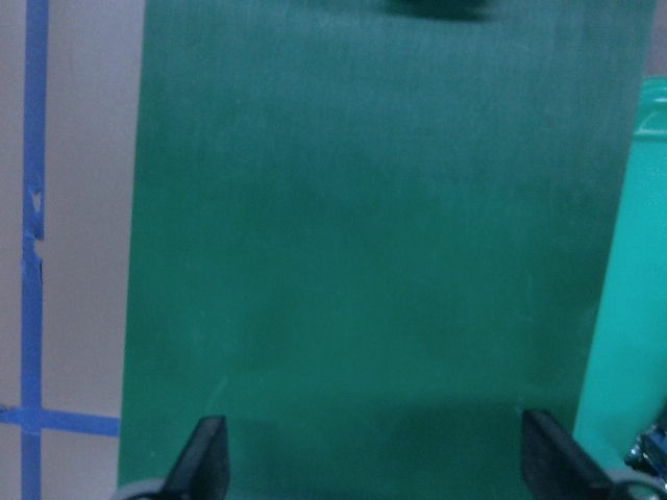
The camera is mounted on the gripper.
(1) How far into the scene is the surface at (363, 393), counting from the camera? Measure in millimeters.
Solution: About 156 mm.
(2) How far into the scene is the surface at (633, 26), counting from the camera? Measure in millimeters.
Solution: About 140 mm.
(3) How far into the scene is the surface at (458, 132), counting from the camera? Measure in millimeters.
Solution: About 146 mm.
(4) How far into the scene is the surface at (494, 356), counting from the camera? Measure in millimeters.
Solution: About 154 mm.
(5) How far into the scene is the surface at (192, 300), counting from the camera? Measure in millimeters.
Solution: About 153 mm.
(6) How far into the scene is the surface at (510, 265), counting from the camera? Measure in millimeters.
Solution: About 150 mm.
